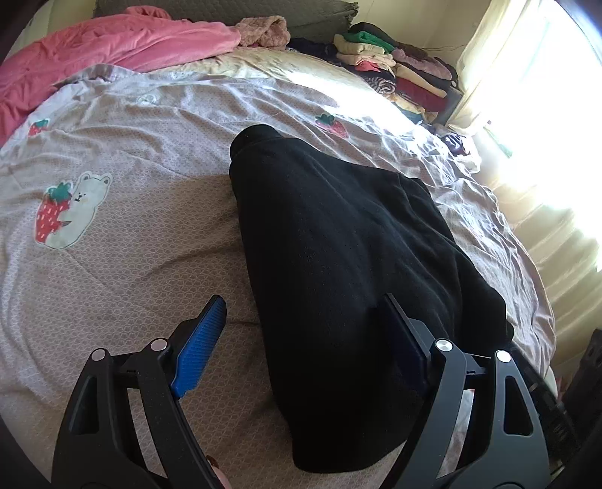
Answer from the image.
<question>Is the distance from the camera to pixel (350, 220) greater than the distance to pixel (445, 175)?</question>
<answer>No.</answer>
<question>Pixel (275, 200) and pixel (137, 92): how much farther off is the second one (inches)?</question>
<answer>Approximately 4.8 inches.</answer>
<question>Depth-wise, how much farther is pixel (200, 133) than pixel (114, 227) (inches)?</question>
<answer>Approximately 3.9 inches.</answer>
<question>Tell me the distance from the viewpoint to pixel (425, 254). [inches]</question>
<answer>Approximately 6.1 inches.</answer>
